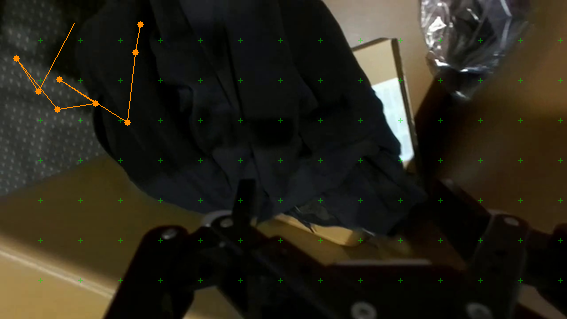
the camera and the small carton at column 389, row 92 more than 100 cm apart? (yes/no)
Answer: no
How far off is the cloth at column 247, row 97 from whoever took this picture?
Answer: 33.8 cm
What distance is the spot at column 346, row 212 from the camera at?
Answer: 46.1 cm
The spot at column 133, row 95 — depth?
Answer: 37.1 cm
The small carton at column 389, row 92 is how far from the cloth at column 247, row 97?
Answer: 21.8 cm
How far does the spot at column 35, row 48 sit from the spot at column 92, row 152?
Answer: 35.1 cm
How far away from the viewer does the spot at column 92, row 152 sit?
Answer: 106.8 cm
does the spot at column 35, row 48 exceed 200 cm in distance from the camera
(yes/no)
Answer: no
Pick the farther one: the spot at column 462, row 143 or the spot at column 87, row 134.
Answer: the spot at column 87, row 134
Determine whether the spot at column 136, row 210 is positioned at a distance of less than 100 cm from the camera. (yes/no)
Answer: yes
